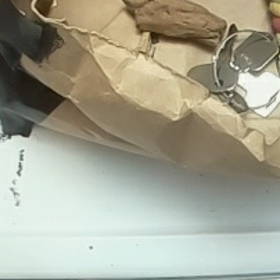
- Find the depth of the wood chip near <175, 17>. Measure in centimeters.
= 28.5
- Please report the distance between the lens and the white lid near <208, 212>. Measure in centimeters.
= 28.7
- Can you measure the white lid near <208, 212> to the wood chip near <175, 17>, in centimeters?
= 12.4
- From where this photo was taken, how far away is the surface at <26, 239>, in centimeters?
= 29.0
- Please report the distance between the lens and the surface at <215, 68>. Measure in centimeters.
= 28.6
- How far away does the surface at <78, 153> sit from the point where this was shot, in centimeters?
= 29.5
- Along the viewing direction, how far away is the surface at <174, 5>, in centimeters?
= 28.6
